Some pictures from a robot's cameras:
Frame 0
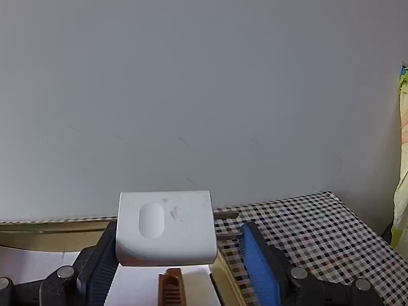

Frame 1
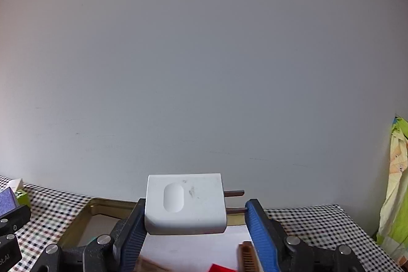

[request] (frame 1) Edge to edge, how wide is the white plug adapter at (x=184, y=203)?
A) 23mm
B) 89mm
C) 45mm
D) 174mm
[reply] C) 45mm
